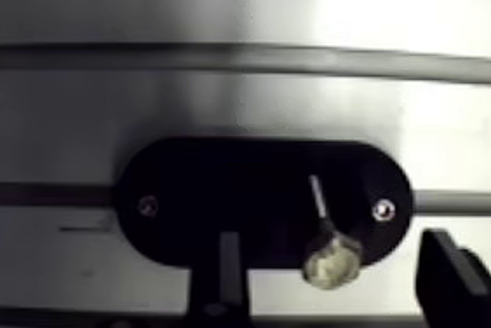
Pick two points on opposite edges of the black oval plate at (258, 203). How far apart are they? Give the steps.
Physical size ≈ 10.5 cm
Edge pixels: (111, 198), (412, 209)
Size in the image = sqrt((412 - 111)^2 + (209 - 198)^2) = 301 px
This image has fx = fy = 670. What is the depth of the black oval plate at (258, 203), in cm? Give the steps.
Depth = focal length * physical size / size in the image = 670 * 10.5 / 301 = 23.4 cm
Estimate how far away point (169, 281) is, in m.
0.245
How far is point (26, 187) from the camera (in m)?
0.241
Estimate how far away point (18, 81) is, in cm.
22.5
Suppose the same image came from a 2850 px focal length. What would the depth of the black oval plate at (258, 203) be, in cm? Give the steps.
Depth = focal length * physical size / size in the image = 2850 * 10.5 / 301 = 99.4 cm
